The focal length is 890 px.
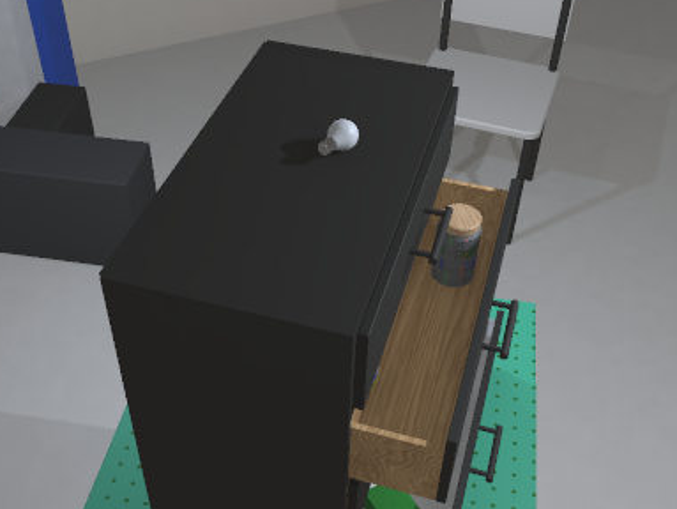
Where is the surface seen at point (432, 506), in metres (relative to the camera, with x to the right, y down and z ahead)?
(0.141, 0.381, 1.338)

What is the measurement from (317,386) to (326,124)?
0.366 metres

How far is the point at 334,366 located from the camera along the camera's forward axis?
2.965 ft

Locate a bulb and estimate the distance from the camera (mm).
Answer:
(340, 136), 1067 mm

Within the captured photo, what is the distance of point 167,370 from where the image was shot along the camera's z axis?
0.992 meters

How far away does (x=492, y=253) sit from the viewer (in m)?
1.217

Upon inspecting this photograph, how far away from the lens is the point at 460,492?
1.222 meters

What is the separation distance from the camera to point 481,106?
284.1cm

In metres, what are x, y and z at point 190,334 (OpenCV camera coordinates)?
(-0.158, 0.086, 0.938)

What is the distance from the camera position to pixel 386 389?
1159 mm

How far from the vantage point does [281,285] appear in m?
0.917

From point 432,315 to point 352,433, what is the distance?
306 millimetres

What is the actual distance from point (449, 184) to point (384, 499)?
47.6 cm

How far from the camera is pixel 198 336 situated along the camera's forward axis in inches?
36.84

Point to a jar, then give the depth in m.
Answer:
[458, 248], 1.244 m

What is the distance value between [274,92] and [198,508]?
56.5 centimetres
